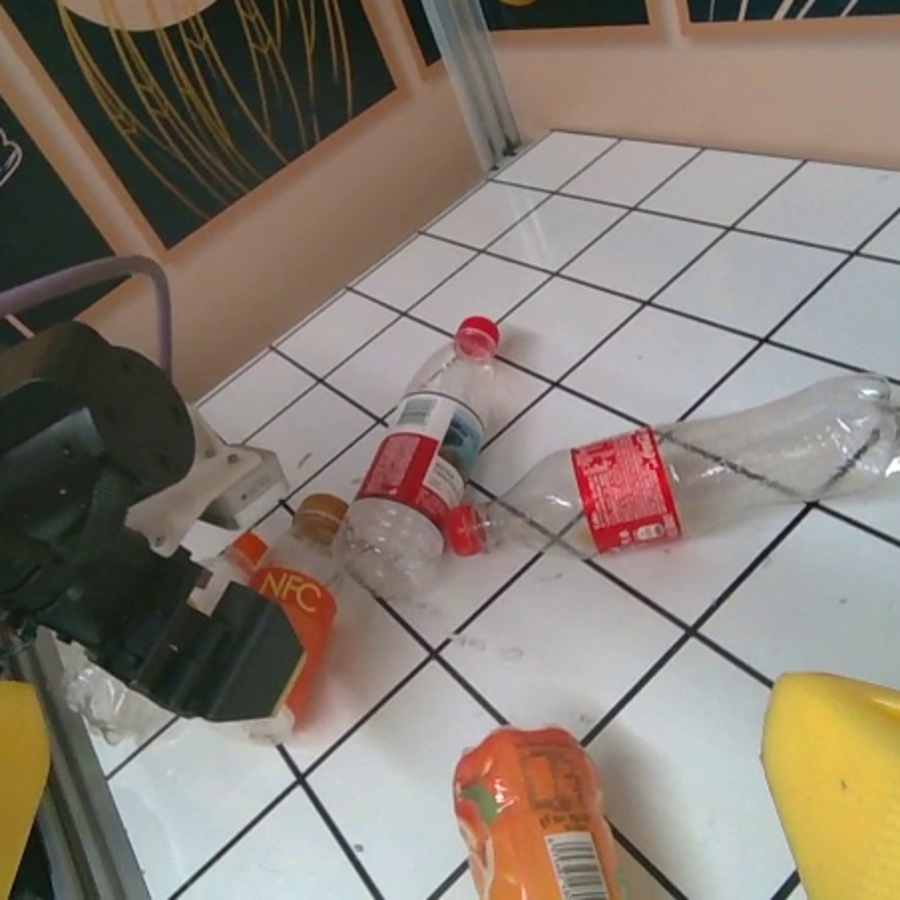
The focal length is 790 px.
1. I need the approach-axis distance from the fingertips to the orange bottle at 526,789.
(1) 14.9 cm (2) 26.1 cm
(1)
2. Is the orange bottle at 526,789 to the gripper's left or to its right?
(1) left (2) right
(2)
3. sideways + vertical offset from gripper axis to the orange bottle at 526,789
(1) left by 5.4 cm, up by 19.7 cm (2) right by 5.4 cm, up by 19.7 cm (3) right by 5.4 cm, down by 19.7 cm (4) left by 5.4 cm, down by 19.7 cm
(3)
